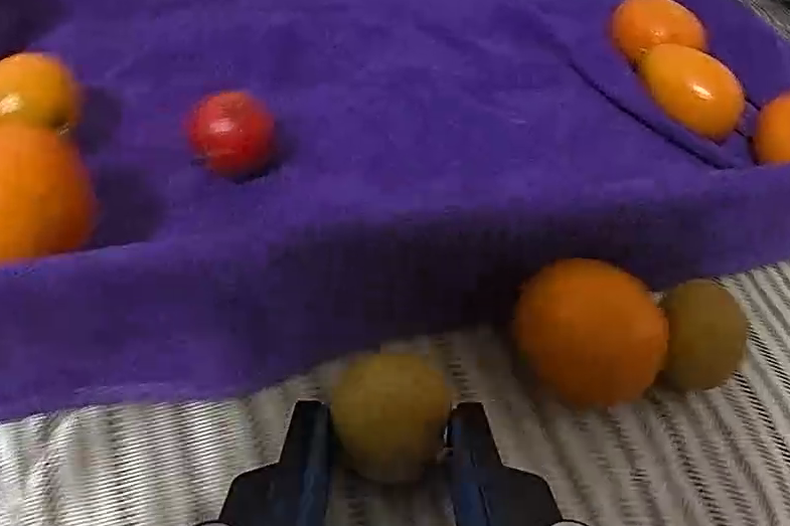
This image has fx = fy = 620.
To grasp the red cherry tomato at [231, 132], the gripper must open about 22 millimetres.
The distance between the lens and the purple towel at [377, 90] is 201 millimetres.
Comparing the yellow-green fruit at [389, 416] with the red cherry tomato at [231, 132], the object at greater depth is the red cherry tomato.
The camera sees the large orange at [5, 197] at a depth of 111 millimetres.
